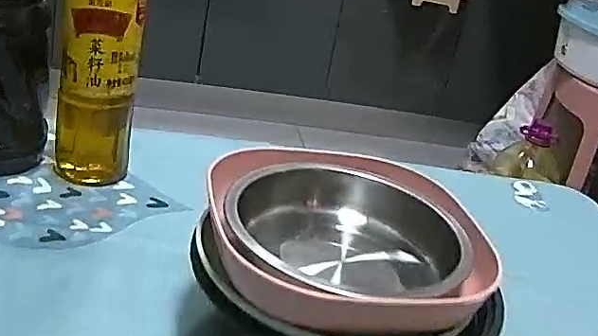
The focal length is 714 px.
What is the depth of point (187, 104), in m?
1.875
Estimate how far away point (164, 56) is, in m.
1.816
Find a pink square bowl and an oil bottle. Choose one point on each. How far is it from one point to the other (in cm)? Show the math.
Pink square bowl: pixel (475, 284), depth ≈ 31.2 cm
Oil bottle: pixel (100, 38), depth ≈ 44.4 cm
Difference across the image ≈ 24.1 cm
Depth difference = 44.4 - 31.2 = 13.2 cm
Total distance = sqrt(difference across the image^2 + depth difference^2) = sqrt(24.1^2 + 13.2^2) = 27.5 cm
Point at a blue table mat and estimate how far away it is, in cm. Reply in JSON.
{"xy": [48, 331], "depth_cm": 36.0}
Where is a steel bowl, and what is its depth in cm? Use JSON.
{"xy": [347, 232], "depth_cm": 37.9}
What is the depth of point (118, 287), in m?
0.401
